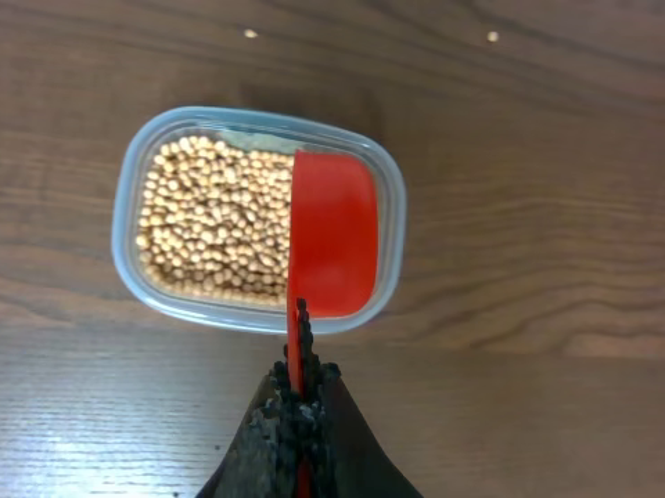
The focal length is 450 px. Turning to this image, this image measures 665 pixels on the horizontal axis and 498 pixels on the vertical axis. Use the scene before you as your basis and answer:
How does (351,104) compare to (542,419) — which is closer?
(351,104)

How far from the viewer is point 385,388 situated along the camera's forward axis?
33.6cm

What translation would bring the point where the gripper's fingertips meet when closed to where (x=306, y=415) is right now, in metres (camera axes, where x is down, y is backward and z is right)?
(-0.005, 0.016, 0.005)

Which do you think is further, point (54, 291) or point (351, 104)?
point (351, 104)

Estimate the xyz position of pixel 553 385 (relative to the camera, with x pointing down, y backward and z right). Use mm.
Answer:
(107, -369, 172)

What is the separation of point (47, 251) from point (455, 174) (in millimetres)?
297

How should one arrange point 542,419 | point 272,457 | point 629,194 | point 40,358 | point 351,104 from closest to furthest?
point 272,457, point 40,358, point 351,104, point 542,419, point 629,194

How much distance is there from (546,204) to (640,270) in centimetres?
10.1

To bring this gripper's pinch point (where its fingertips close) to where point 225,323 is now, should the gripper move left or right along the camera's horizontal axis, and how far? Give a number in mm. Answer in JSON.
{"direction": "left", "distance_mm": 50}

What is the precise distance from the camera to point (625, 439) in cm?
38.3

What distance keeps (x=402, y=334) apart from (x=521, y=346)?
0.098 meters

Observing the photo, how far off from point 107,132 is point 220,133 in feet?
0.325

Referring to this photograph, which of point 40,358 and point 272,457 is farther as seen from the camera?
point 40,358

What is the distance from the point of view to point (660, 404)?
0.392 metres

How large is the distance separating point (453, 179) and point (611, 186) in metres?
0.139

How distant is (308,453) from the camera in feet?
0.221

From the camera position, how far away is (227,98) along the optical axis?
314 mm

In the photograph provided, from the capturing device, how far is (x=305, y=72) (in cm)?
32.7

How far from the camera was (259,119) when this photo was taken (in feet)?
0.815

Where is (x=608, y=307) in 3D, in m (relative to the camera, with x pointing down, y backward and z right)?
(0.047, -0.383, 0.221)

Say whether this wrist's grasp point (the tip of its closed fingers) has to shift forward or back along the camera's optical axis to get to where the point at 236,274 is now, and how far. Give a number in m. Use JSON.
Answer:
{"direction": "forward", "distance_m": 0.172}

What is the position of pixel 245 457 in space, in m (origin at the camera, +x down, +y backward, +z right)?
(0.031, -0.066, -0.013)

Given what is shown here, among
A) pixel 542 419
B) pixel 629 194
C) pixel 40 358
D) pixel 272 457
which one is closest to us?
pixel 272 457

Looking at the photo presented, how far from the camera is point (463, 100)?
35.7cm

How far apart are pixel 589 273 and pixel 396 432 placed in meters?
0.201

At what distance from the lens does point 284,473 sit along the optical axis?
6.2 cm

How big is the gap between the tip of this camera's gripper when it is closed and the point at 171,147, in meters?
0.197
